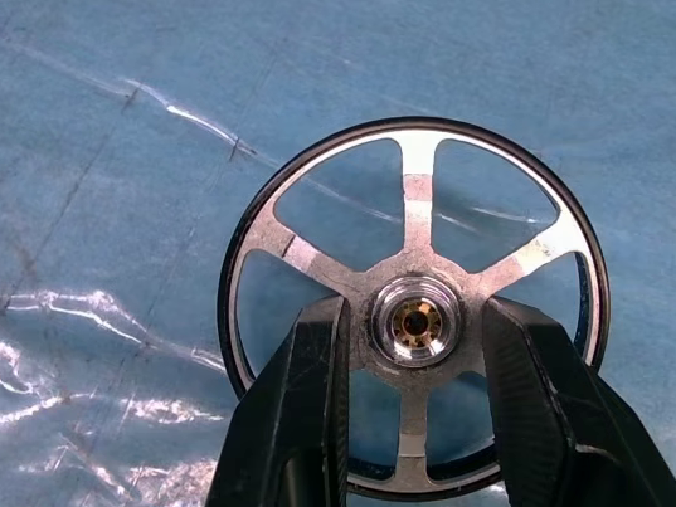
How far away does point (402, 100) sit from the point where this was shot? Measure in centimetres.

It's about 15.5cm away.

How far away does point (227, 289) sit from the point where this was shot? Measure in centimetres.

It's about 10.3cm away.

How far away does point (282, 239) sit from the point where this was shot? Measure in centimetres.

It's about 10.2cm away.

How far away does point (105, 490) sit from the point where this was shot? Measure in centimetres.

It's about 11.5cm away.

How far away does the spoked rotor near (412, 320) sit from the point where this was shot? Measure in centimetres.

It's about 9.8cm away.

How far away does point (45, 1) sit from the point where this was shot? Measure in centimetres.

It's about 16.4cm away.

